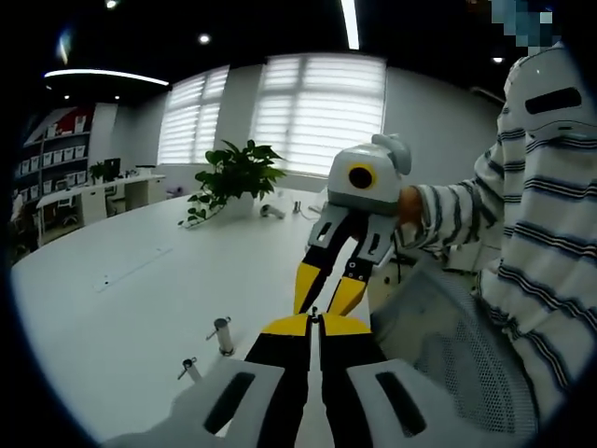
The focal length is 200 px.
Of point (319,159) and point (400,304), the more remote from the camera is point (319,159).
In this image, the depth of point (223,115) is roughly 2.5 metres.
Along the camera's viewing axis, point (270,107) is 2.4 metres out.
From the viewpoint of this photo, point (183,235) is 0.6 metres away.
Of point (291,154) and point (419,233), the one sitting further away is point (291,154).
